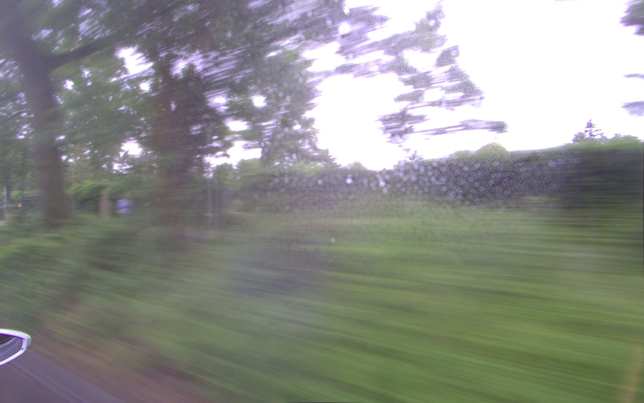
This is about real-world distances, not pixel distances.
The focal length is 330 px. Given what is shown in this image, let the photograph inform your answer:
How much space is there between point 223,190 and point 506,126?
12436 millimetres

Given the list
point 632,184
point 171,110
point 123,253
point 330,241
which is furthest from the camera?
point 632,184

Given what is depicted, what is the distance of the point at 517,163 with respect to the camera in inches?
336

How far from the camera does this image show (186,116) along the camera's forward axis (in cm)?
413

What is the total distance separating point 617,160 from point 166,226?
370 inches

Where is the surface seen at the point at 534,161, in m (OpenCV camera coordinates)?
(5.59, -1.18, 8.68)

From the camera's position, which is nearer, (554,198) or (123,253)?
(123,253)

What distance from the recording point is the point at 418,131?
10.9 metres

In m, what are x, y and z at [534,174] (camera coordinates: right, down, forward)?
(5.41, -0.81, 8.41)

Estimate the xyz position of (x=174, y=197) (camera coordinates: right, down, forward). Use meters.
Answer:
(-2.06, -0.13, 4.59)

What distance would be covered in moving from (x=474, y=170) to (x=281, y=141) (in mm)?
10908

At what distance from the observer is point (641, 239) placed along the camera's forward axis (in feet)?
15.1

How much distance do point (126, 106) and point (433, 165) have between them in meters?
7.97

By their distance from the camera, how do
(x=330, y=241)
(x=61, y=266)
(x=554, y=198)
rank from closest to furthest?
1. (x=330, y=241)
2. (x=61, y=266)
3. (x=554, y=198)

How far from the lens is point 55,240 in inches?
240

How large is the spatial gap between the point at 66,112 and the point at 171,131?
12.7ft

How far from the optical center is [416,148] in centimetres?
1338

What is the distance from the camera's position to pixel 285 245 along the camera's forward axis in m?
2.50

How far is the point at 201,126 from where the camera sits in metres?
5.14

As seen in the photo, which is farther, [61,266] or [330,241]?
[61,266]

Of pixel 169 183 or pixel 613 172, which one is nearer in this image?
pixel 169 183

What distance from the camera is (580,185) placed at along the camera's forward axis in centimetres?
784

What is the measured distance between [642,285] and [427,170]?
19.1ft
